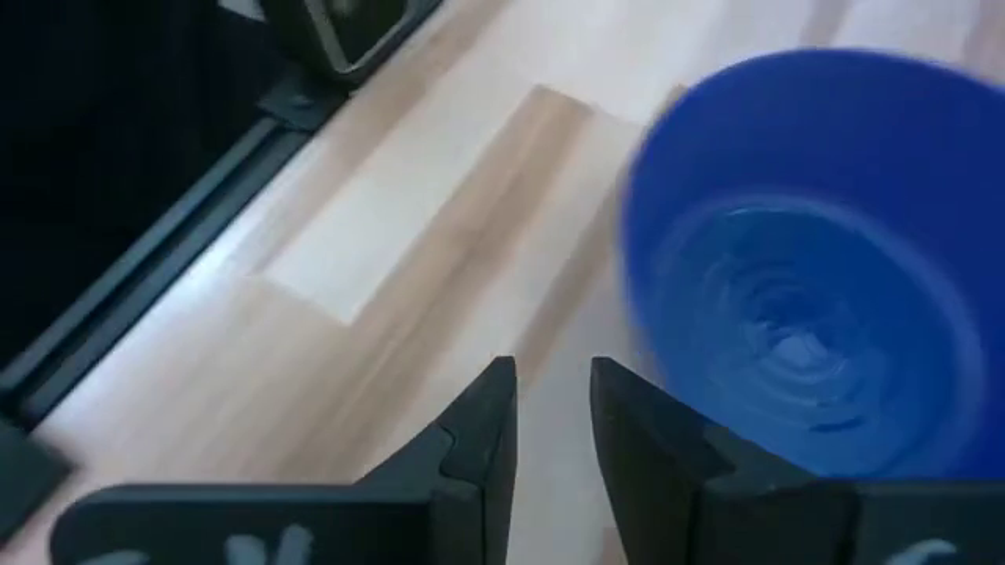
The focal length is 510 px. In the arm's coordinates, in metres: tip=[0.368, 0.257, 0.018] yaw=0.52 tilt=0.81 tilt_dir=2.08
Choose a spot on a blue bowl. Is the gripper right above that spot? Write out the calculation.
Blue bowl: pixel (814, 222)
Spot straight below the gripper: (543, 402)
Gap right in the image: about 0.085 m
Gap up in the image: about 0.054 m
Image right, in the arm's axes = (cos(yaw), sin(yaw)) = (cos(0.52), sin(0.52)) = (0.868, 0.497)
Image up, in the arm's axes = (-sin(yaw), cos(yaw)) = (-0.497, 0.868)
Move = gap right * image right + gap up * image up = 0.085 * (0.868, 0.497) + 0.054 * (-0.497, 0.868) = (0.047, 0.089) m
Goal = tip + move = (0.368, 0.257) + (0.047, 0.089) = (0.415, 0.346) m
Length of the move = sqrt(0.047^2 + 0.089^2) = 0.101 m
Lined up (within 0.02 m)? 0.101 >= 0.02, so no
